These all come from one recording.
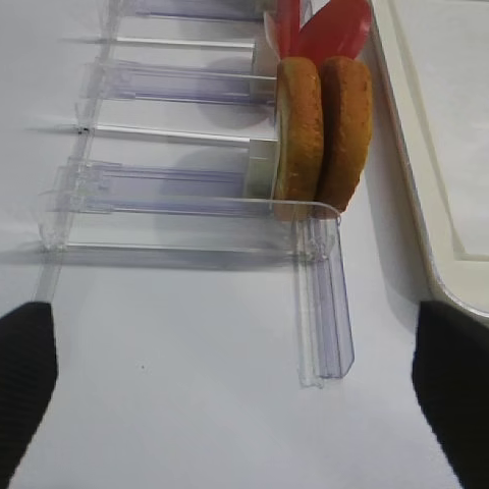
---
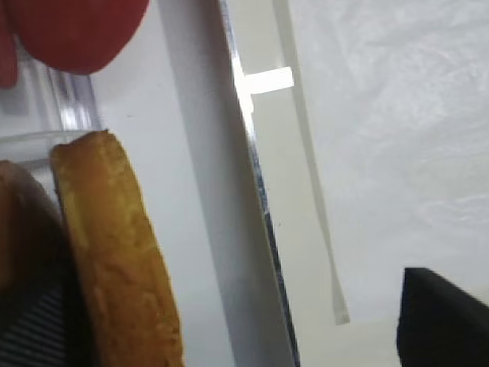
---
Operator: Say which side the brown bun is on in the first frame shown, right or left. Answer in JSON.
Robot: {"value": "right"}
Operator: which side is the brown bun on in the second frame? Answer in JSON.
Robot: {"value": "left"}
